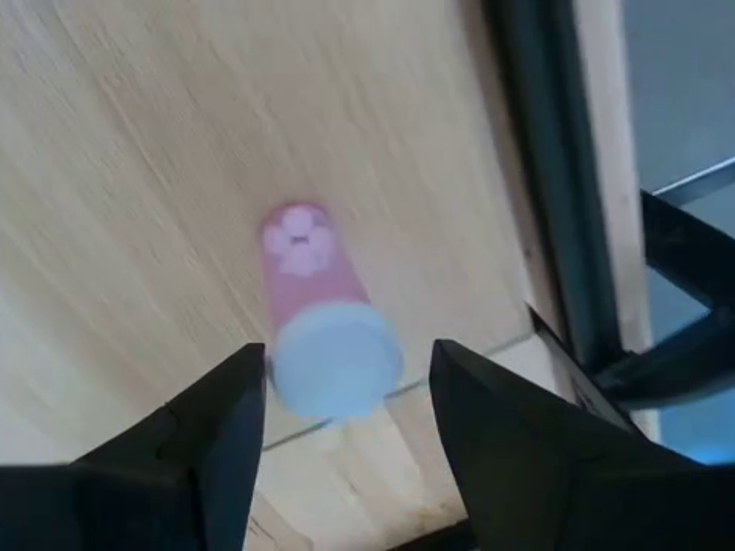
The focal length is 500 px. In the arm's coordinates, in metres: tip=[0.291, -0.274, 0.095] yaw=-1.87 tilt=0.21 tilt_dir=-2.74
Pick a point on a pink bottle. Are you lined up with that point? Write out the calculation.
Pink bottle: pixel (320, 312)
Spot straight below the gripper: (348, 362)
Error right in the picture ≈ -0.007 m
Error up in the picture ≈ 0.016 m
Picture right, in the arm's axes = (cos(yaw), sin(yaw)) = (cos(-1.87), sin(-1.87)) = (-0.295, -0.956)
Picture up, in the arm's axes = (-sin(yaw), cos(yaw)) = (0.956, -0.295)
Move = error right * picture right + error up * picture up = -0.007 * (-0.295, -0.956) + 0.016 * (0.956, -0.295) = (0.017, 0.002) m
Goal = tip + move = (0.291, -0.274) + (0.017, 0.002) = (0.308, -0.272) m
Length of the move = sqrt(0.017^2 + 0.002^2) = 0.017 m
Lined up (within 0.02 m)? 0.017 < 0.02, so yes
